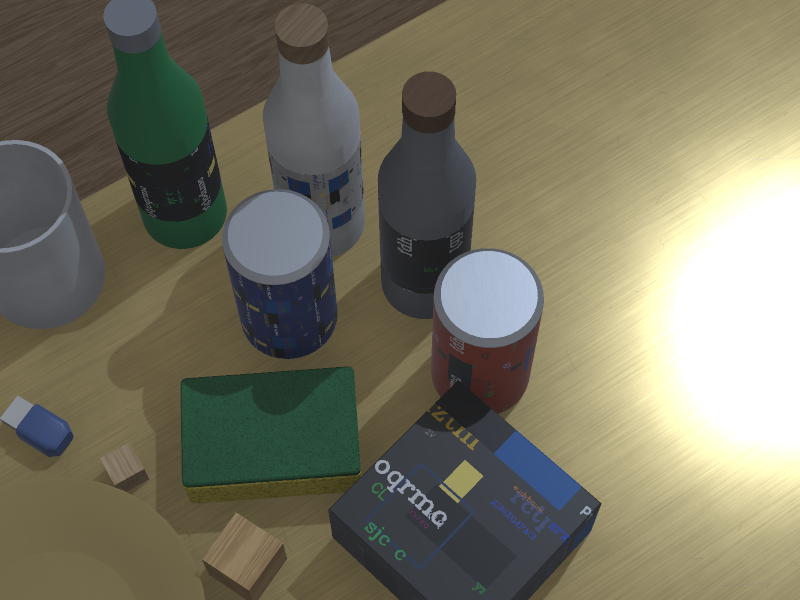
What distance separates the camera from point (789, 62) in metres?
1.108

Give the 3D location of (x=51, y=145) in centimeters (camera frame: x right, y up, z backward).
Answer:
(-36.4, 16.1, -155.8)

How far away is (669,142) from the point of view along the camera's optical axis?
1.079 m

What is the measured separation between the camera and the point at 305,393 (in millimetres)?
953

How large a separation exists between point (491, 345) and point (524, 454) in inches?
3.09

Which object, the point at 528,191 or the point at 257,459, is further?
the point at 528,191

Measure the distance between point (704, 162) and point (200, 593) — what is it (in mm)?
467

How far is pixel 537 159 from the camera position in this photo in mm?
1073

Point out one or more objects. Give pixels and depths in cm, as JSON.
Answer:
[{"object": "can", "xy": [281, 272], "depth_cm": 89.8}, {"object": "block", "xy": [245, 558], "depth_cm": 91.1}]

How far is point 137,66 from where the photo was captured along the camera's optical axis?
0.868m

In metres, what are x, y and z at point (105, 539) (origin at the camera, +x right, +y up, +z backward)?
(-0.186, -0.151, -0.944)

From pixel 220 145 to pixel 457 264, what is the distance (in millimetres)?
259

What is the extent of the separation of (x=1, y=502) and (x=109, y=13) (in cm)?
31.7

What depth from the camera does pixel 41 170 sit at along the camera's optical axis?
0.974 meters

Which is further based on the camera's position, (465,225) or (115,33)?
(465,225)

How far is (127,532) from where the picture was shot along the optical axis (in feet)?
3.084

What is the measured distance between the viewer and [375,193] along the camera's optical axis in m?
1.061

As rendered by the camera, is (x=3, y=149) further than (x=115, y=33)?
Yes
